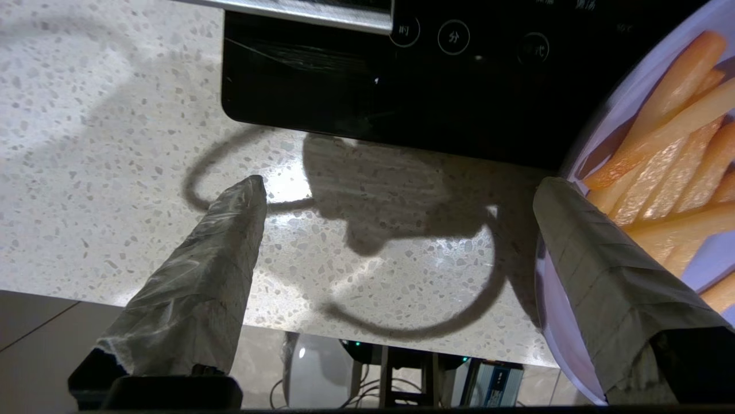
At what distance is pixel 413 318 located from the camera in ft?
0.60

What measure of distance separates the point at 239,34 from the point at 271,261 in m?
0.10

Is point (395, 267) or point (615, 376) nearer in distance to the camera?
point (615, 376)

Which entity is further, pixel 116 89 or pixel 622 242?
pixel 116 89

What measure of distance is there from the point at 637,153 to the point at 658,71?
29mm

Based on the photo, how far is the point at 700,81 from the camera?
13.1cm

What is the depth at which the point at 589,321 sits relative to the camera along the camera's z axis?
9.4cm

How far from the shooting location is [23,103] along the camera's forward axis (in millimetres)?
162

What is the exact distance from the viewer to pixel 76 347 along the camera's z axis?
0.77 m

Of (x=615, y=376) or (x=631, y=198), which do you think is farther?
(x=631, y=198)

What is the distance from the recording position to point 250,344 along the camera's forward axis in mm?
1188

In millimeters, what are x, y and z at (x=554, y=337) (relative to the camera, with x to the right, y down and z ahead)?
(79, 52, 156)

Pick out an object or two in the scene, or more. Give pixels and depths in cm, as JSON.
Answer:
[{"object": "plate", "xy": [649, 75], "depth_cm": 13.2}]

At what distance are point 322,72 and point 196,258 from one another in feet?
0.30

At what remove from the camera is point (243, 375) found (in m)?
1.23

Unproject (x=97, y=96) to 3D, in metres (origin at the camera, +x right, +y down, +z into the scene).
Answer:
(-0.117, -0.050, 0.160)

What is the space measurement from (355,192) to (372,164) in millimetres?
15

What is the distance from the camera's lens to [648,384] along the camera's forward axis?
0.234 ft
